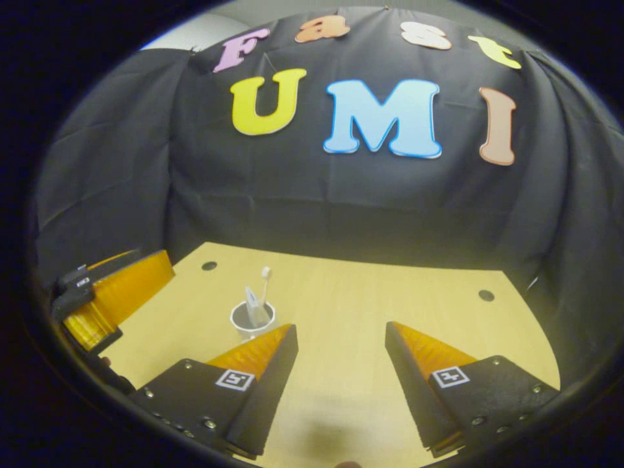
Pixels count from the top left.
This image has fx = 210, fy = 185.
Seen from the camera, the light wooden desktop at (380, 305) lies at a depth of 441 millimetres.
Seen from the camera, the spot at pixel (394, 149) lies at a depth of 513 millimetres.
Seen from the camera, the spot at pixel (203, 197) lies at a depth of 839 millimetres.
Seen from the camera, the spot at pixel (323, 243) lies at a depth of 723 millimetres.
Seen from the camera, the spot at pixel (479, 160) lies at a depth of 416 millimetres.
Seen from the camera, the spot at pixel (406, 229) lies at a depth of 597 millimetres.
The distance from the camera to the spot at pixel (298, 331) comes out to 389 millimetres.
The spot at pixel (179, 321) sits 387 millimetres from the camera.
